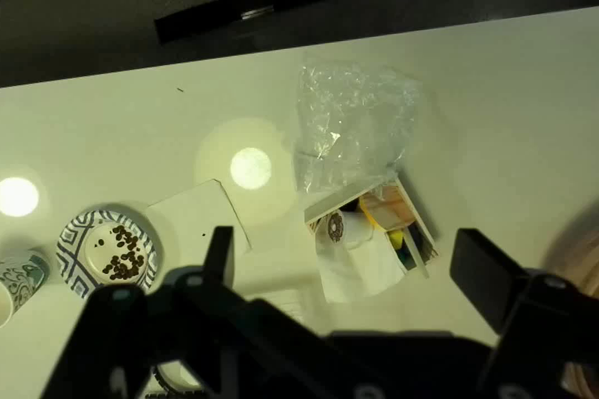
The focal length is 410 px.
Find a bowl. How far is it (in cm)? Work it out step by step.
Pixel: (75, 244)
Endpoints: (57, 258), (153, 243)
Size in pixels = √((153 − 57)² + (258 − 243)²) = 97 px
Real size ≈ 14.6 cm
Distance from the camera = focal length × real size ÷ size in pixels = 410 × 14.6 ÷ 97 = 61.7 cm
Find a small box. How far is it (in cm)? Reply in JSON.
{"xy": [318, 209], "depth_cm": 54.2}
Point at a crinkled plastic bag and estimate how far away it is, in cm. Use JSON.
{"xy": [358, 122], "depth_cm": 53.8}
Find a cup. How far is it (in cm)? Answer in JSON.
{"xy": [21, 280], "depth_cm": 56.4}
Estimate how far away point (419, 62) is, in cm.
53.0
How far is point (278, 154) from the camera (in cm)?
57.3
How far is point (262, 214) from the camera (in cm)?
59.8
